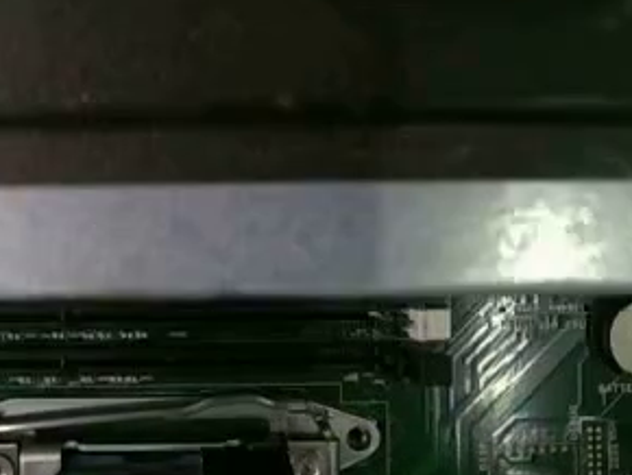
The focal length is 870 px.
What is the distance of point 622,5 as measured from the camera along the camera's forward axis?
5.1 cm

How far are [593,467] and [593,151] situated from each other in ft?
0.591

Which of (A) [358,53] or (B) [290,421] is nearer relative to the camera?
(A) [358,53]

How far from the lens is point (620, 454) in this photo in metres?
0.217

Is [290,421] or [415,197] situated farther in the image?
[290,421]

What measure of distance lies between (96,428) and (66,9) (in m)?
0.163

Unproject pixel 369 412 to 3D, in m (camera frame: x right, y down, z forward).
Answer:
(0.012, 0.040, 0.207)

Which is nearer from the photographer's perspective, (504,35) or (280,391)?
(504,35)

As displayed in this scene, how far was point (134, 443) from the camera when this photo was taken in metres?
0.195

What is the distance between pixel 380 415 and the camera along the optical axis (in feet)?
0.680

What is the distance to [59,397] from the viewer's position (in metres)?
0.195

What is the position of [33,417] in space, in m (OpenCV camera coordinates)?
(-0.064, 0.041, 0.193)

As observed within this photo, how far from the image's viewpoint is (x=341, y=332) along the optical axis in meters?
0.201

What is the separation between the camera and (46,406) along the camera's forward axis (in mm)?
194

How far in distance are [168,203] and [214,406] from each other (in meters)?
0.156

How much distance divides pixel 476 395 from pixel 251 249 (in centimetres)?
16.9

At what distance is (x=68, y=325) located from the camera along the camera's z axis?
0.193m

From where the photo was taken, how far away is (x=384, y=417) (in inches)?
8.16

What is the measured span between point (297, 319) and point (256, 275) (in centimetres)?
15.0

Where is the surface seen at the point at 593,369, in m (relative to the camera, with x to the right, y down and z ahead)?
(0.063, 0.030, 0.214)
